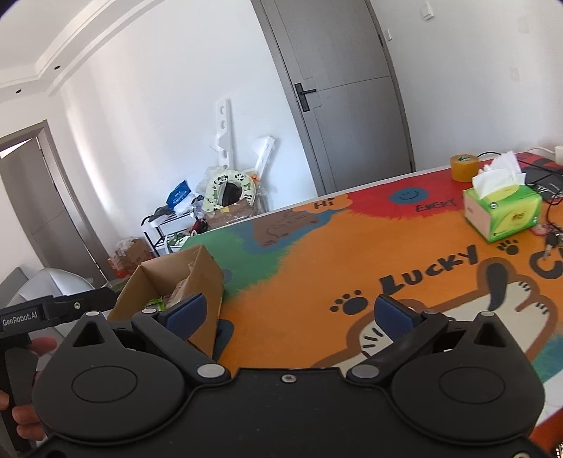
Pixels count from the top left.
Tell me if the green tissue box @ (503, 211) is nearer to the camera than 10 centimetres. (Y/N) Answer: N
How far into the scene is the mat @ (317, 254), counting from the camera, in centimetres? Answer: 48.1 centimetres
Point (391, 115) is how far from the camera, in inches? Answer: 69.9 inches
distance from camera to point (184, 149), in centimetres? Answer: 199.0 centimetres
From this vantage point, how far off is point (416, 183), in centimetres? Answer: 59.5 centimetres
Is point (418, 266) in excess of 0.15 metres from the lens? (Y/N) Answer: Y
